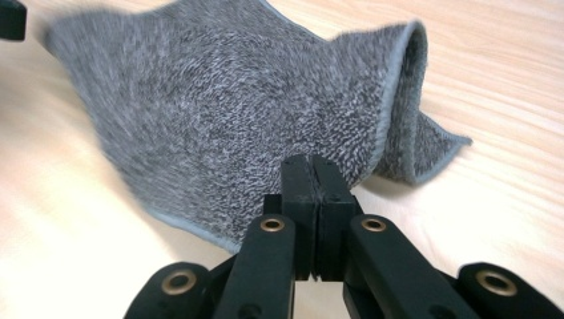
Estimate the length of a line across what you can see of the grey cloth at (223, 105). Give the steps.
Physical size ≈ 20.8 cm
Endpoints: (104, 150), (424, 32)
Apparent size = √((424 − 104)² + (150 − 32)²) = 341 px
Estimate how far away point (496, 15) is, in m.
0.251
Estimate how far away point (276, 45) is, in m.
0.226
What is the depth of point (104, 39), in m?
0.235
